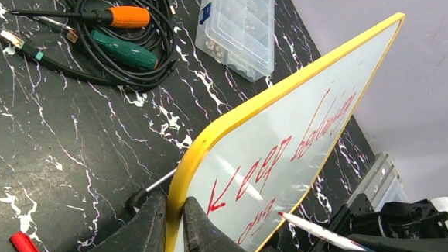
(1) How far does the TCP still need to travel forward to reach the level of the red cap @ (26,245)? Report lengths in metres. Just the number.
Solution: 0.046
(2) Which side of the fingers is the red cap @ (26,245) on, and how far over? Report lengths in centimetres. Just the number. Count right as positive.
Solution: -13.1
